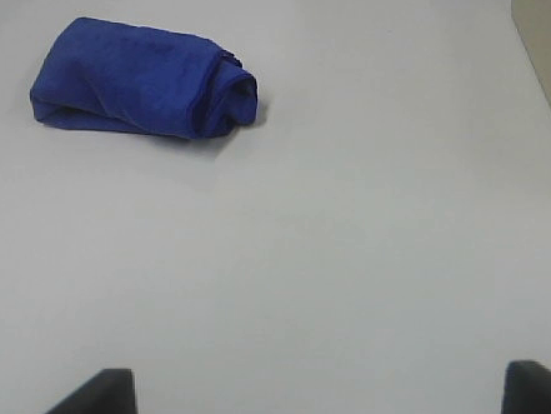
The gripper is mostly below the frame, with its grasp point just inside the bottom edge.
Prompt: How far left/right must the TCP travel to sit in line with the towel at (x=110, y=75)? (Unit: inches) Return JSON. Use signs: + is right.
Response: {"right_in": -5.6}

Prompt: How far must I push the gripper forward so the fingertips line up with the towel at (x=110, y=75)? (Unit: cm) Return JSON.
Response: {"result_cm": 38.0}

